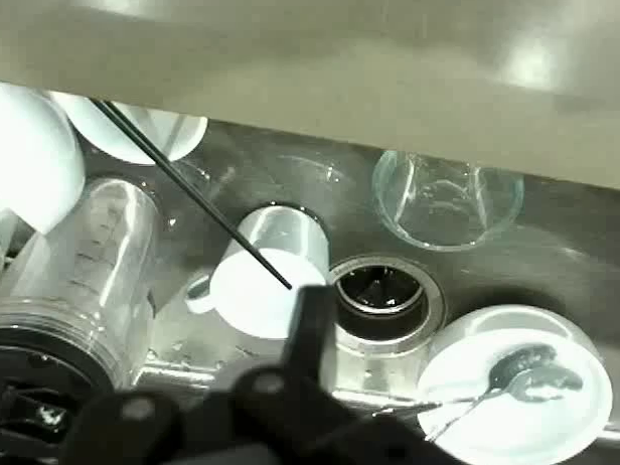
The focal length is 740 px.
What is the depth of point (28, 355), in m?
0.40
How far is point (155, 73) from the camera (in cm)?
31.1
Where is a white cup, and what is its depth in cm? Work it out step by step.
Position in the image: (238, 291)
Edges: (228, 323), (308, 214)
Size in pixels = sqrt((308 - 228)**2 + (323 - 214)**2) = 135 px
True size ~ 10.4 cm
Distance = focal length * true size / size in pixels = 740 * 10.4 / 135 = 57.0 cm
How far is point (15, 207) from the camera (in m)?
0.46
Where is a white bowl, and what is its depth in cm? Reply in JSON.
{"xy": [510, 437], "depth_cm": 66.7}
